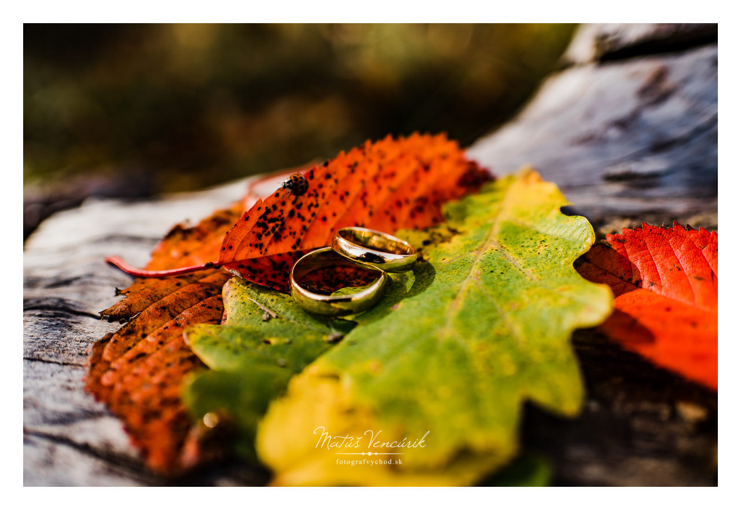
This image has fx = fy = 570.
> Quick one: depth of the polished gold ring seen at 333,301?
Close to 12.9 centimeters.
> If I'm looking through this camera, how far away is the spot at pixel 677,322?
Its depth is about 12.2 centimeters.
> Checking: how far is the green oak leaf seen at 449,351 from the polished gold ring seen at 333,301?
Looks like 3.1 centimeters.
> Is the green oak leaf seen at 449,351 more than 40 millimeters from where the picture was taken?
yes
